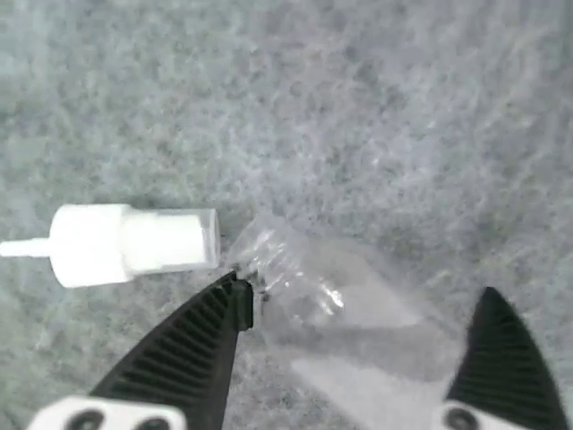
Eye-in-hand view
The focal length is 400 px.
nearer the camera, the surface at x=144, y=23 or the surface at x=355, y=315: The surface at x=144, y=23
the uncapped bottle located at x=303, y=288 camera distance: 13.4 cm
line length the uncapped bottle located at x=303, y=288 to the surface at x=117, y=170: 6.8 cm
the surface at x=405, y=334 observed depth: 14.1 cm
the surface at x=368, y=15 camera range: 10.1 cm
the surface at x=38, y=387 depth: 15.0 cm
